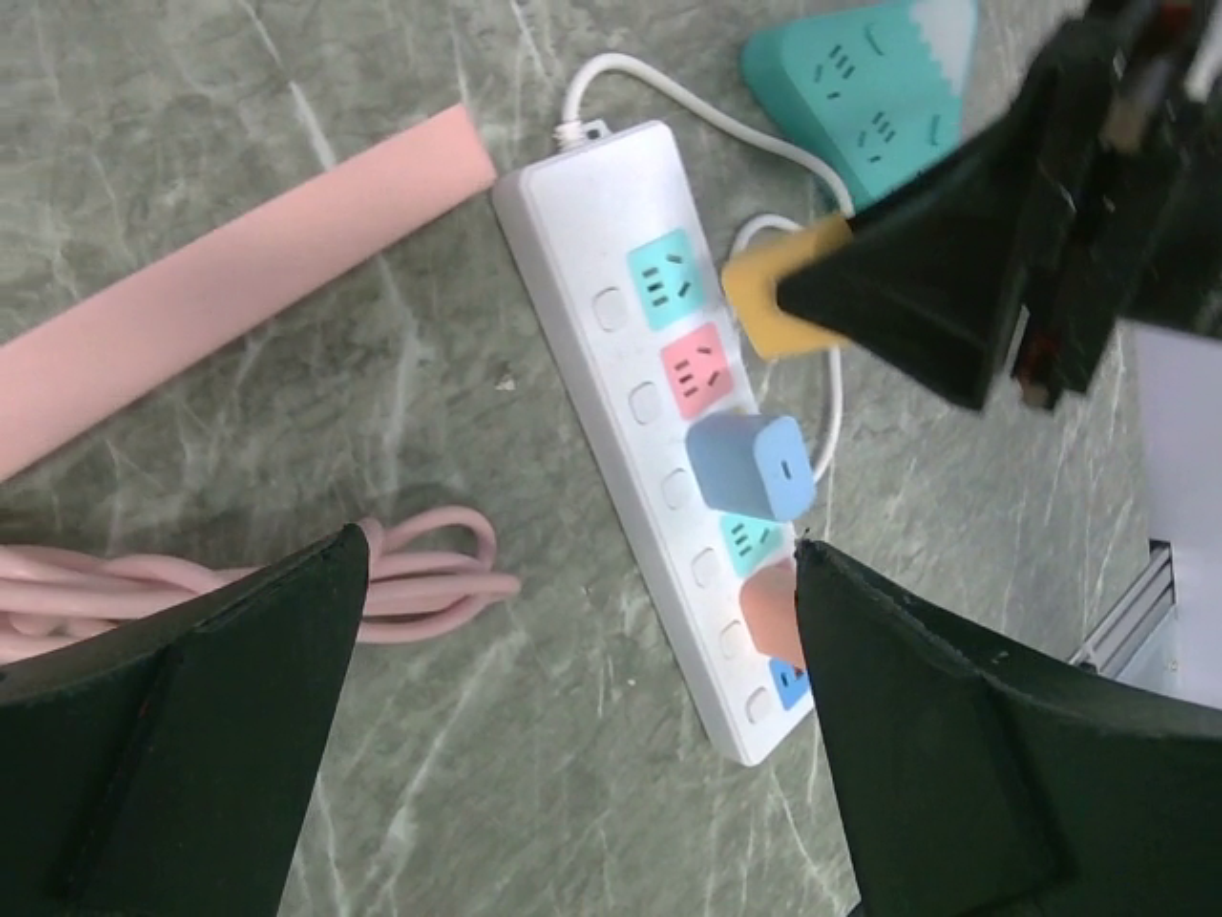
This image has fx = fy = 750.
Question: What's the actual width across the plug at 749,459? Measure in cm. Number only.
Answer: 5

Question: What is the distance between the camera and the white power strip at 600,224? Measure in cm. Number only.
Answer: 29

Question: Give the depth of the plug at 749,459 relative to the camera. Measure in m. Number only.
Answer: 0.30

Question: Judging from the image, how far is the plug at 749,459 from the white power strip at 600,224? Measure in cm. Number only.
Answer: 11

